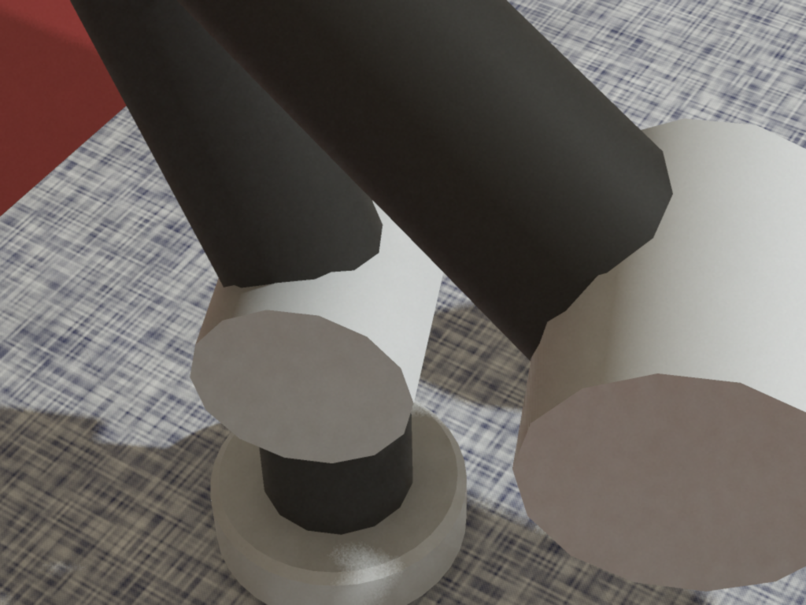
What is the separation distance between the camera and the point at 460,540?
0.786 meters

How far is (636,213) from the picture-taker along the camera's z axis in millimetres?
454

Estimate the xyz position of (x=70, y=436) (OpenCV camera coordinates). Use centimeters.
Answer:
(-15.8, 6.4, 84.2)

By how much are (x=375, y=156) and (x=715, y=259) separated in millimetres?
96

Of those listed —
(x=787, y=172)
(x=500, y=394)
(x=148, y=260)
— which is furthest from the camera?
(x=148, y=260)

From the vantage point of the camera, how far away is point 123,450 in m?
0.836

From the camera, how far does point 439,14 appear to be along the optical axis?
469mm

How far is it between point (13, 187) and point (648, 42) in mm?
993

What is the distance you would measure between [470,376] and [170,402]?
0.146 metres

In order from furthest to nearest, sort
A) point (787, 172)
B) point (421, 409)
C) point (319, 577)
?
1. point (421, 409)
2. point (319, 577)
3. point (787, 172)

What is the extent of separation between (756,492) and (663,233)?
6.9 centimetres

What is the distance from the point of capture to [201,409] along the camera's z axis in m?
0.853

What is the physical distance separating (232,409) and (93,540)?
152 mm

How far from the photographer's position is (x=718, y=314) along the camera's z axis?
42.9 cm

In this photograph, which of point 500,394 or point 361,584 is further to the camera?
point 500,394

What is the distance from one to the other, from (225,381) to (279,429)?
0.031 meters

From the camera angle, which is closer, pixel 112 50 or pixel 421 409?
pixel 112 50

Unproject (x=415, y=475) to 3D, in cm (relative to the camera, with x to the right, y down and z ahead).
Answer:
(0.5, 7.6, 77.8)

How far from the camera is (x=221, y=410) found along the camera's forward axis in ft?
2.254

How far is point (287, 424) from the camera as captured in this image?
686 mm

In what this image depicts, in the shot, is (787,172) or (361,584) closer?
(787,172)

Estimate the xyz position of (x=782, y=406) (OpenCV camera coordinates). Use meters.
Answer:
(0.089, 0.025, 0.417)

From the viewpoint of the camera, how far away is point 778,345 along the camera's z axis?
427mm
